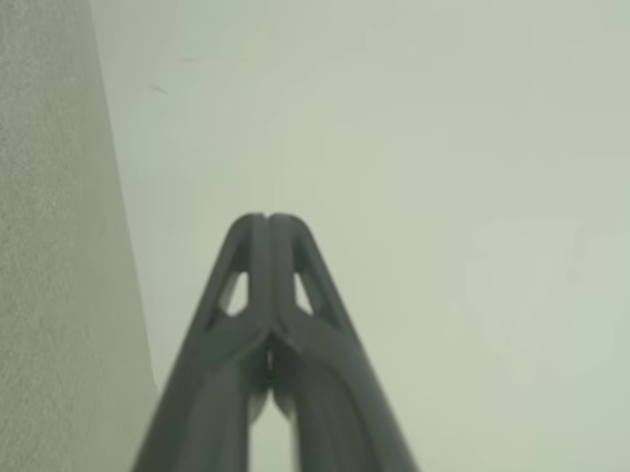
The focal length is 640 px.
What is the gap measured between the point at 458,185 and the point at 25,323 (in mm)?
526

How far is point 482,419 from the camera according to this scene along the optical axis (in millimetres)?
993

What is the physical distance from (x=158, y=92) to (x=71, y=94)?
11.42 inches

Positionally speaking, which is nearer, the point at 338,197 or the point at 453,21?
the point at 453,21

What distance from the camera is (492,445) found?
103.5 centimetres

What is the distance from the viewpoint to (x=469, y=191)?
2.351ft

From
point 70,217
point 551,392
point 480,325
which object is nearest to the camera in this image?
point 70,217

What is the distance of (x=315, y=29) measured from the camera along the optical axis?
22.76 inches

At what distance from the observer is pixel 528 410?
98.1 cm

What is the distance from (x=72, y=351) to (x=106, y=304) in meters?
0.07

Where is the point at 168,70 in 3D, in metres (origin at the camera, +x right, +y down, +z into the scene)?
(-0.143, -0.163, 0.596)

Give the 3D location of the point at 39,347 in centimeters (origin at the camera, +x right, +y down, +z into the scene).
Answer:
(-13.5, 5.5, 30.4)

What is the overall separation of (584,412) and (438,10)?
0.67m

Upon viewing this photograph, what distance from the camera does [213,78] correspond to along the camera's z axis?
1.986 feet

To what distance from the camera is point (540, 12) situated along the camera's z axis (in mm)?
584

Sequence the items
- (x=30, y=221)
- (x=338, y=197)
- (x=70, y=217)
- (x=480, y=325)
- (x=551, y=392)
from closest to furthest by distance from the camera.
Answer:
1. (x=30, y=221)
2. (x=70, y=217)
3. (x=338, y=197)
4. (x=480, y=325)
5. (x=551, y=392)

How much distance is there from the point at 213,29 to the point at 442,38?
21.5cm

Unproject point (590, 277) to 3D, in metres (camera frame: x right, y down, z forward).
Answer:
(0.332, 0.048, 0.811)

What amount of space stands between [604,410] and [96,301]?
83.1cm

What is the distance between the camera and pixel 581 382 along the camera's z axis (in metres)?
0.94

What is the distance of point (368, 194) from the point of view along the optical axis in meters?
0.71

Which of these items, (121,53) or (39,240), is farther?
(121,53)

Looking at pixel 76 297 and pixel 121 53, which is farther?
pixel 121 53
